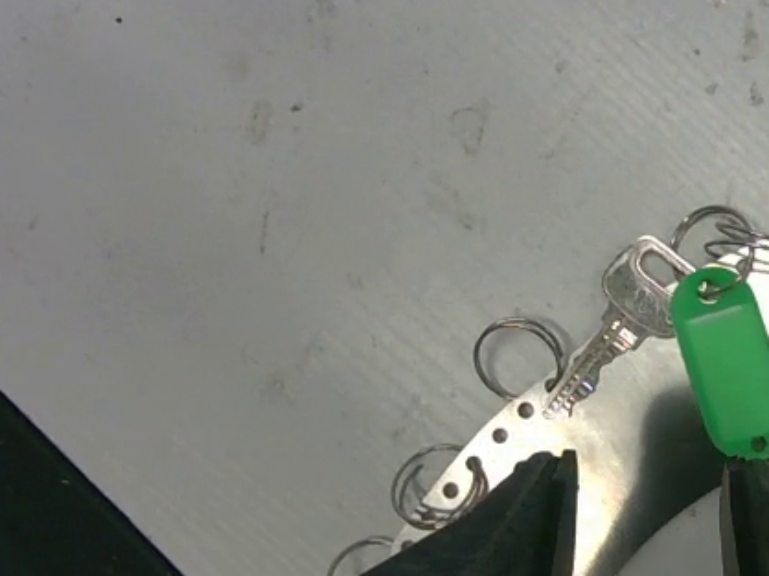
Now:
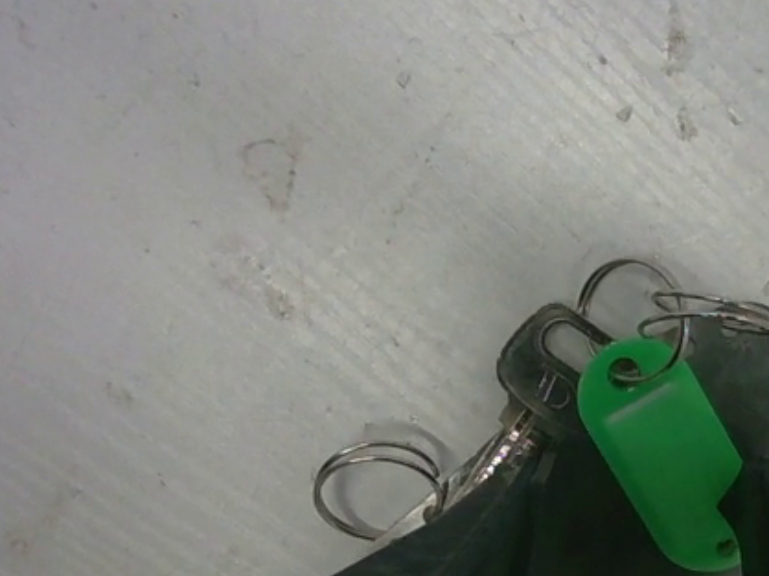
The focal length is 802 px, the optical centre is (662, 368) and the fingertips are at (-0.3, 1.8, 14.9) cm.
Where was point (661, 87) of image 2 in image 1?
[738, 69]
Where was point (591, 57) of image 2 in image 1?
[689, 50]
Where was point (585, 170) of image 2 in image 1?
[682, 127]
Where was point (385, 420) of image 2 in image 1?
[529, 305]
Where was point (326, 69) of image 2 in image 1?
[509, 60]
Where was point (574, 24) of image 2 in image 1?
[678, 28]
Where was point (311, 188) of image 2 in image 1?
[493, 140]
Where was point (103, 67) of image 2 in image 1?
[371, 62]
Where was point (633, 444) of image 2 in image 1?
[703, 345]
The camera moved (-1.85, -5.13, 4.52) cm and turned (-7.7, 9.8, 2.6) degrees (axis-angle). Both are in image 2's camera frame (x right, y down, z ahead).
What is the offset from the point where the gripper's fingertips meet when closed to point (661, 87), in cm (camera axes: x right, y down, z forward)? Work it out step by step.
Same point in image 1: (738, 69)
Lens distortion: small
Without the rotation = (738, 69) rotated by (7.7, -9.8, -2.6) degrees = (584, -61)
Shift in y = -61 - 87 = -148 px
Pixels from centre = -61 - 368 = -429 px
Depth = (focal length * move down - pixels from centre * move ahead) / shift = (802 * (-5.13) - (-429) * 4.52) / (-148) = (-4114.26 - (-1939.08)) / (-148) = -2175.18 / (-148) = 14.7 cm
Right of the camera = (x - centre x) * depth / focal length = (661 - 662) * 14.7 / 802 = 0.0 cm
Down from the camera = (y - centre y) * depth / focal length = (87 - 368) * 14.7 / 802 = -5.2 cm
From the fingertips = (right, down, depth) - fingertips = (0.0, -5.2, 14.7) - (-0.3, 1.8, 14.9) = (0.3, -7.0, -0.2) cm
Would the fingertips close on that exact spot? no
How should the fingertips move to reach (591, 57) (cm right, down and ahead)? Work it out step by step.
Same point in image 1: (689, 50)
Lens distortion: small
Without the rotation = (689, 50) rotated by (7.7, -9.8, -2.6) degrees = (530, -85)
Shift in y = -85 - 57 = -142 px
Pixels from centre = -85 - 368 = -453 px
Depth = (focal length * move down - pixels from centre * move ahead) / shift = (802 * (-5.13) - (-453) * 4.52) / (-142) = (-4114.26 - (-2047.56)) / (-142) = -2066.7 / (-142) = 14.6 cm
Right of the camera = (x - centre x) * depth / focal length = (591 - 662) * 14.6 / 802 = -1.3 cm
Down from the camera = (y - centre y) * depth / focal length = (57 - 368) * 14.6 / 802 = -5.7 cm
From the fingertips = (right, down, depth) - fingertips = (-1.3, -5.7, 14.6) - (-0.3, 1.8, 14.9) = (-1.0, -7.5, -0.3) cm
Would the fingertips close on that exact spot? no
